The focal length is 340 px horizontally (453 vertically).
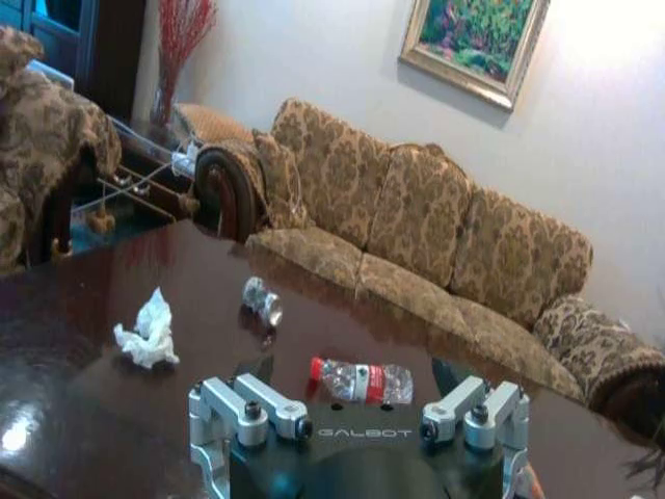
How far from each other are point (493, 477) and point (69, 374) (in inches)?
20.82

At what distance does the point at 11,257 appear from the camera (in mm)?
968

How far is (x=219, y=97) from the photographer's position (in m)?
2.391

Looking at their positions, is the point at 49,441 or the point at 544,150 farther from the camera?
the point at 544,150

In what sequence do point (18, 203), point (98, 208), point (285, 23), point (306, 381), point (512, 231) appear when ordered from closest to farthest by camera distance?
point (306, 381) → point (18, 203) → point (98, 208) → point (512, 231) → point (285, 23)

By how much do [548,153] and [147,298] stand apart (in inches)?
93.43

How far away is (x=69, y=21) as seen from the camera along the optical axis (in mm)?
2088

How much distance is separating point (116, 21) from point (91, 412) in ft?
8.042

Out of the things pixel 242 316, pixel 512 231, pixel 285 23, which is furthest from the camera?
pixel 285 23

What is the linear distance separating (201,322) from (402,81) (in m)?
1.965

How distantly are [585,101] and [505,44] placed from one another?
56.9cm

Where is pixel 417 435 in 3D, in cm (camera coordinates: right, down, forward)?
(3.0, 5.1, 12.4)

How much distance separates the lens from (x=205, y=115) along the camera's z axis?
1972mm

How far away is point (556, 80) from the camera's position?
2.109m

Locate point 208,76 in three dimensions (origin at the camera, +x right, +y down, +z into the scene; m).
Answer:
(-0.911, -0.928, 2.382)

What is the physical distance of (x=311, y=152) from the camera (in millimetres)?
2058

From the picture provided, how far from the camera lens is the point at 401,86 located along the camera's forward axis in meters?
2.241

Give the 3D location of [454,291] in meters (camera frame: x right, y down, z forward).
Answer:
(0.699, 0.179, 2.003)

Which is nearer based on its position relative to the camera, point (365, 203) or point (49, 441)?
point (49, 441)

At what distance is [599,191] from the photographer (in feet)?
7.102

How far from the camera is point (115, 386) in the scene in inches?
17.98

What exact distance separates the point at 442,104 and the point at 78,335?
2193 mm

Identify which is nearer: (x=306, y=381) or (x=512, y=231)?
(x=306, y=381)
